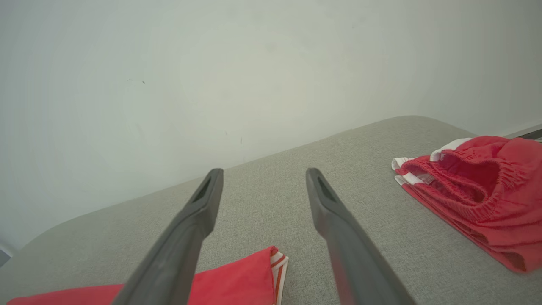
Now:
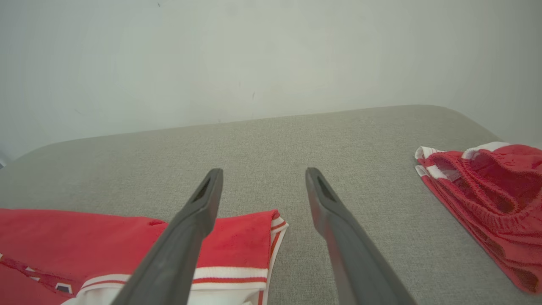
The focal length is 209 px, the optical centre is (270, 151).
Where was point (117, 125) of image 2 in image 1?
[117, 194]
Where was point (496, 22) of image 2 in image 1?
[438, 33]
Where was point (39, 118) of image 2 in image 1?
[41, 202]
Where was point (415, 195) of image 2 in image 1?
[400, 203]
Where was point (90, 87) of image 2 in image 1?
[88, 163]
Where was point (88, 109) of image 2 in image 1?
[88, 184]
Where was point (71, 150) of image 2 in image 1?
[76, 227]
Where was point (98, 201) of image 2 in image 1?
[108, 272]
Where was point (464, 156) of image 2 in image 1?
[431, 159]
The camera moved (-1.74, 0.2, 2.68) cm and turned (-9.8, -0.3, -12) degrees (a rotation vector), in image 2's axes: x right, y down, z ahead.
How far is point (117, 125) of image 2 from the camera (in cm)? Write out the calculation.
Match in image 1: (117, 194)
Lens distortion: small
Without the rotation = (117, 194) rotated by (9.8, 0.3, 12) degrees = (118, 126)
Parallax in x = 118 - 117 = 1 px, too small to triangulate
Depth by eye: about 65.5 cm
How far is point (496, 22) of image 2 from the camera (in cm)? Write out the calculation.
Match in image 1: (438, 33)
Lens distortion: too large to triangulate
Depth by eye: about 44.6 cm
